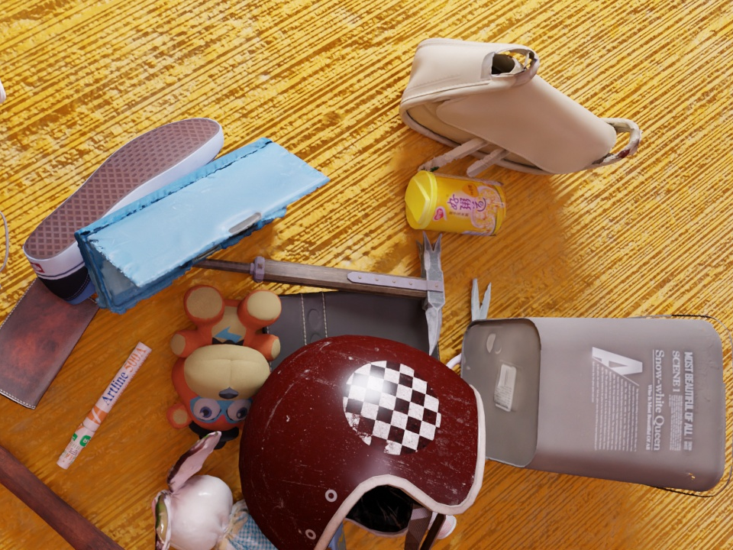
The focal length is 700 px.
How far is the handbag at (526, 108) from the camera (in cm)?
78.1
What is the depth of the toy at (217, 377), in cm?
72.1
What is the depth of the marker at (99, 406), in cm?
72.2
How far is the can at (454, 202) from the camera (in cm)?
81.2
